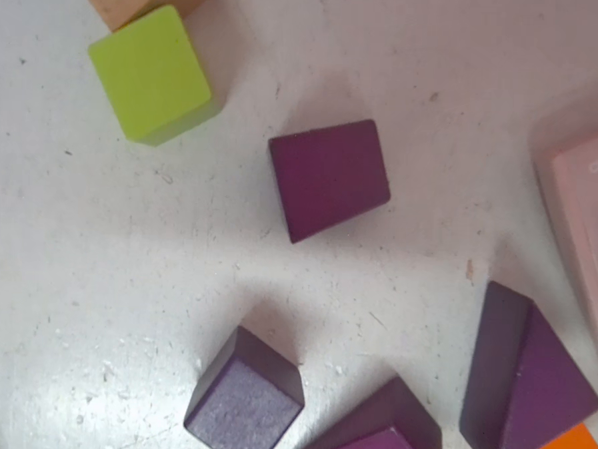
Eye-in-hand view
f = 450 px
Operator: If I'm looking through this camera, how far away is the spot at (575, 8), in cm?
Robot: 17.1 cm
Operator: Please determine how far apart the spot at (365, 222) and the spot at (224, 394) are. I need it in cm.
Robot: 7.8 cm
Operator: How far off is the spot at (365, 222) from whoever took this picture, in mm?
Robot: 174 mm
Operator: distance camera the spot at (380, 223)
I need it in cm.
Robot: 17.5 cm
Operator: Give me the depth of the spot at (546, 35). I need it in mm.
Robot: 171 mm
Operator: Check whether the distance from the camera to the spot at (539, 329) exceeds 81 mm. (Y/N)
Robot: Y
